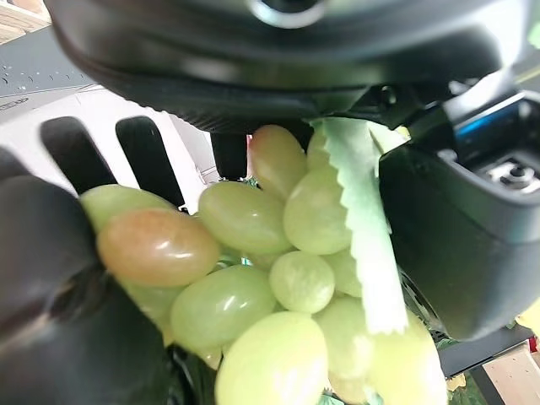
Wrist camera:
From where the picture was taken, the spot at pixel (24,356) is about 5 cm away.
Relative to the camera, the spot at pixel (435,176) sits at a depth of 6 cm.
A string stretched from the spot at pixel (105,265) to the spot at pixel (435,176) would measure 8 cm.
